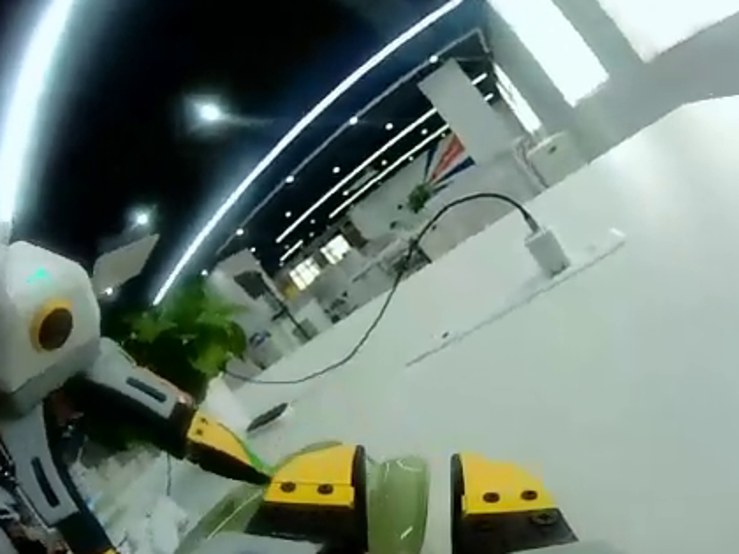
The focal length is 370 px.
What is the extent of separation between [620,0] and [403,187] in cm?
430.4

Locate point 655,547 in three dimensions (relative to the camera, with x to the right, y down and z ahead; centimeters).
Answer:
(9.9, 10.1, 7.7)

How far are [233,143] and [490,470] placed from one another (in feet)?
14.47

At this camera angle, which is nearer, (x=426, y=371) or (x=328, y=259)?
(x=426, y=371)

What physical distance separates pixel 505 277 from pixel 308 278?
5106 mm

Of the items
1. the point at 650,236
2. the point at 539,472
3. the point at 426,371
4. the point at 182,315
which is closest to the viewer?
the point at 539,472

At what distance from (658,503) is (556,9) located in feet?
10.13

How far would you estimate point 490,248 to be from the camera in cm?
70.9

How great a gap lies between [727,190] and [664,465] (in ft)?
0.95

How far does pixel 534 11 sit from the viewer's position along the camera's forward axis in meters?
2.46

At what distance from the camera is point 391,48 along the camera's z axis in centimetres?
380.9

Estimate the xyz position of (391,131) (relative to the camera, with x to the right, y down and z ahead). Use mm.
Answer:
(298, -2275, 5492)

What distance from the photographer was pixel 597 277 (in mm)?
299

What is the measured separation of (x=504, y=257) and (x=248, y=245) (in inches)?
217.94

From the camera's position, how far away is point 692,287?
0.589 ft

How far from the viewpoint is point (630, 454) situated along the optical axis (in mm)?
126

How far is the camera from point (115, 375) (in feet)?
0.57

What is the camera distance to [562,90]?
3216 millimetres

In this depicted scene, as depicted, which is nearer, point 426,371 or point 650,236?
point 650,236

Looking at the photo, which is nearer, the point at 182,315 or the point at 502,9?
the point at 182,315

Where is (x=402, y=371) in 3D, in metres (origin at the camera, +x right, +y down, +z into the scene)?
(0.038, 0.116, 0.443)

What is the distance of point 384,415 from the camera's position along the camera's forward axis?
36.3cm

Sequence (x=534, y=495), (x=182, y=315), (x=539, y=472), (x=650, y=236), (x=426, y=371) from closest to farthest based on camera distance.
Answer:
(x=534, y=495), (x=539, y=472), (x=650, y=236), (x=426, y=371), (x=182, y=315)
